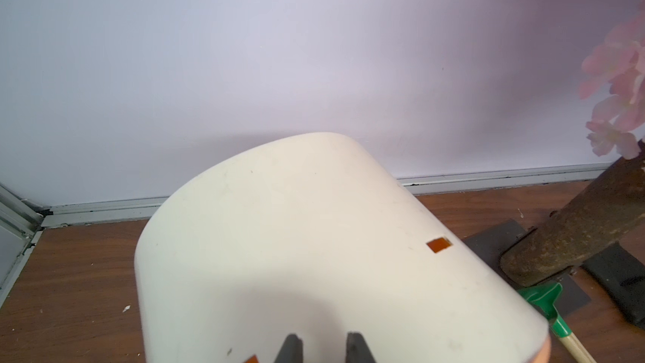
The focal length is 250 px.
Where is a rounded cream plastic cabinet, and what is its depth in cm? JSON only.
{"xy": [311, 262], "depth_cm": 12.4}
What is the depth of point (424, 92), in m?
0.353
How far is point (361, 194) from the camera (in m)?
0.161
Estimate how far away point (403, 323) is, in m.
0.102
